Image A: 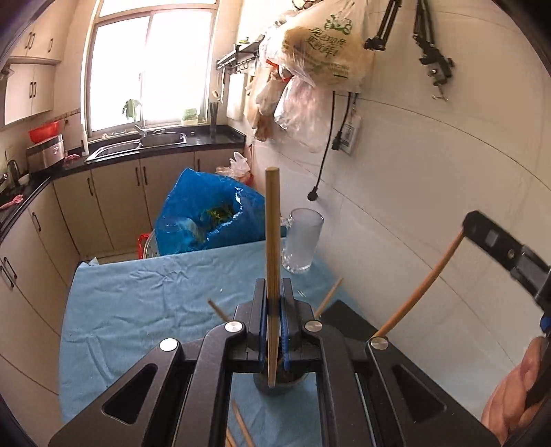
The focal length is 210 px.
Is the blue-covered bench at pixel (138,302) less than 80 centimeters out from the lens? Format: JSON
{"result": true}
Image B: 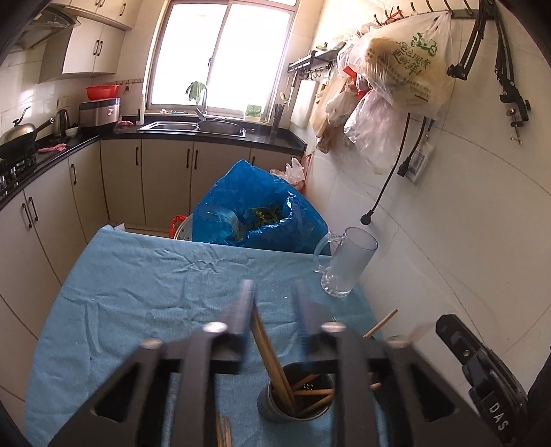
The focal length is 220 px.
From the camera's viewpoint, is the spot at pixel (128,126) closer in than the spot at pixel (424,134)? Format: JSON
{"result": false}
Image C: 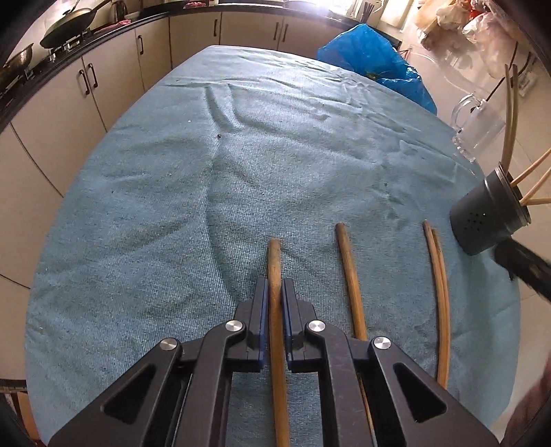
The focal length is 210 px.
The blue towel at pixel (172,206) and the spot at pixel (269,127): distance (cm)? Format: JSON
{"result_cm": 12.4}
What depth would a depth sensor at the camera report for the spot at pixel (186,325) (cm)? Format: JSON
{"result_cm": 10.8}
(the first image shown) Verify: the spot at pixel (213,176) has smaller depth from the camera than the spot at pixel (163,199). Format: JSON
{"result": true}
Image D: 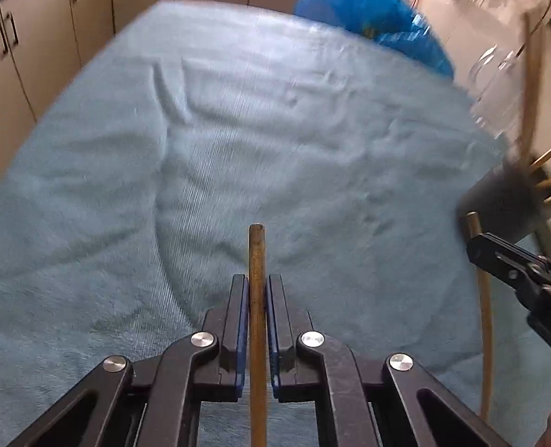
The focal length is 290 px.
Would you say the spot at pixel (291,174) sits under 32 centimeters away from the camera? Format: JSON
{"result": true}
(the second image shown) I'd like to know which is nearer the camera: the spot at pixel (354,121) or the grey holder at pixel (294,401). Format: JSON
{"result": "grey holder at pixel (294,401)"}
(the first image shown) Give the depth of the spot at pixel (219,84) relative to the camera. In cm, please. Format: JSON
{"result_cm": 137.7}
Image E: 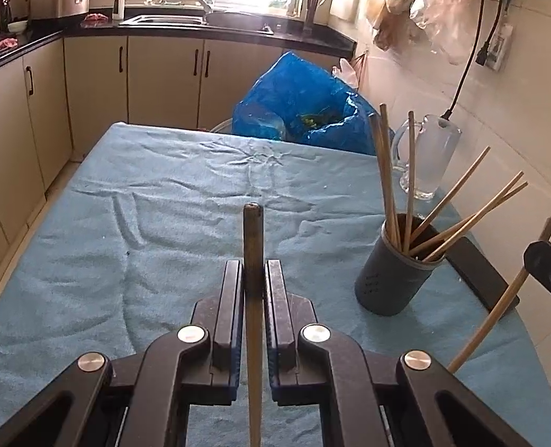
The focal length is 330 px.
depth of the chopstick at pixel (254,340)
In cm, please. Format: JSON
{"result_cm": 12.3}
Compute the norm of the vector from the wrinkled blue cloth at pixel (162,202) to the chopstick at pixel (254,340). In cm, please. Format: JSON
{"result_cm": 36.6}
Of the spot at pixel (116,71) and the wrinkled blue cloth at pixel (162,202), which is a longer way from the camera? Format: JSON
{"result": "spot at pixel (116,71)"}
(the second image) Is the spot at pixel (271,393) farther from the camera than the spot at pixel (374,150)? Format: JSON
{"result": false}
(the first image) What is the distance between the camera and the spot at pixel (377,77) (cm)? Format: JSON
{"result_cm": 39.0}
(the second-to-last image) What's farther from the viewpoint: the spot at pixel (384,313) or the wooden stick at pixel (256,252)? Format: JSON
{"result": "spot at pixel (384,313)"}
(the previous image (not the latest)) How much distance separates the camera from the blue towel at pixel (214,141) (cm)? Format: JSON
{"result_cm": 22.1}
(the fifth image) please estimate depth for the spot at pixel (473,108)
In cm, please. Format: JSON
{"result_cm": 65.3}
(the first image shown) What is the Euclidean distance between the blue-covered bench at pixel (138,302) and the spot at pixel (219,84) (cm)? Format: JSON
{"result_cm": 167.9}
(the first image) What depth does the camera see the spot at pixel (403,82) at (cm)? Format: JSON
{"result_cm": 33.0}
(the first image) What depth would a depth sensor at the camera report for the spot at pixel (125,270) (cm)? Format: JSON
{"result_cm": 44.6}
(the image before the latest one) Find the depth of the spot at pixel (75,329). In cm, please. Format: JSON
{"result_cm": 12.8}
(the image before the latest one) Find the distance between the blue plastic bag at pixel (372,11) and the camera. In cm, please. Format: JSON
{"result_cm": 57.1}
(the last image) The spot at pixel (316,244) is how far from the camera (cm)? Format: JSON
{"result_cm": 44.7}
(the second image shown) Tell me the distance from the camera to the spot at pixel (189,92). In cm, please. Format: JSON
{"result_cm": 129.4}
